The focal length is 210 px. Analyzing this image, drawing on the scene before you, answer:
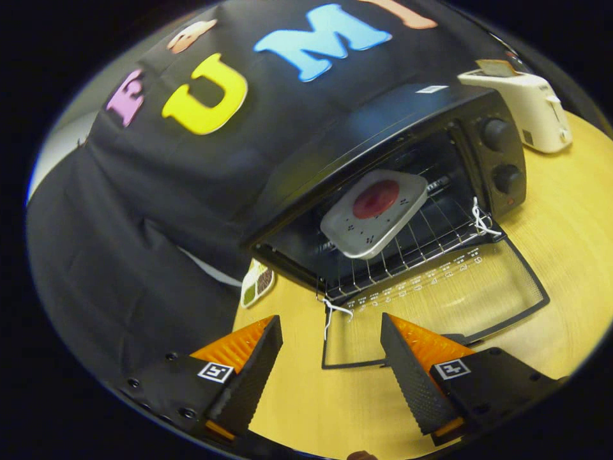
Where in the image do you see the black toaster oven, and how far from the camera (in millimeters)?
(366,137), 160 millimeters

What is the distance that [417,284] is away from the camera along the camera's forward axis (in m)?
0.232

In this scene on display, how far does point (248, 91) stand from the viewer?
0.506 m

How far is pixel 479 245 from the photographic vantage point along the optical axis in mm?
194

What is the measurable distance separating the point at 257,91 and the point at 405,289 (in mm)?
712

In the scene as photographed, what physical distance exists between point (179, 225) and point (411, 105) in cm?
88.2

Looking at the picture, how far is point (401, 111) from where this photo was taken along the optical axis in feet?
0.498

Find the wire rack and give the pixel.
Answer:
(431, 245)

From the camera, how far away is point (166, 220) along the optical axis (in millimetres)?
740

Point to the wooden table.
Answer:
(576, 255)

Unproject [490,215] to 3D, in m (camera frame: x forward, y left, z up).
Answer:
(0.165, -0.200, 0.021)

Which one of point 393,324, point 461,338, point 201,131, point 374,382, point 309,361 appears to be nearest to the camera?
point 393,324

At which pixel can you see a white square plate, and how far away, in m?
(396,218), 0.232 m

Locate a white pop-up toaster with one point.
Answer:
[526,105]

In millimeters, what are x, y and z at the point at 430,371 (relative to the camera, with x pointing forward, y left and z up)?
(57, -50, -69)

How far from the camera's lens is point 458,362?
0.052m

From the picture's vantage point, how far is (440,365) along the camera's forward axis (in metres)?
0.055

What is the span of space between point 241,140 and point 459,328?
29.64 inches

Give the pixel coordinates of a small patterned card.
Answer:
(256, 282)

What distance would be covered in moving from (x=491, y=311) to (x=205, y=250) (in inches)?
36.20

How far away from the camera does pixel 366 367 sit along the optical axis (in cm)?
19.6

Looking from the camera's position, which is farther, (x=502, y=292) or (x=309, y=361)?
(x=309, y=361)

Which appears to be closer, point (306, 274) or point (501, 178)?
point (501, 178)
